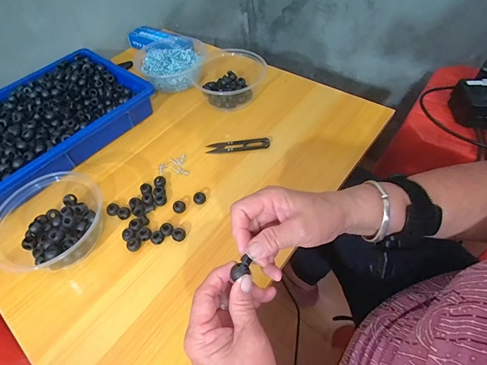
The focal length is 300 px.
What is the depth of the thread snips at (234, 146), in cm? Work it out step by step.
Endpoints: (206, 151), (270, 143)
Real span ≈ 10.4 cm
Span in pixels = √((270 - 206)² + (151 - 143)²) = 64 px
Depth = focal length × real span / span in pixels = 300 × 10.4 / 64 = 48.8 cm
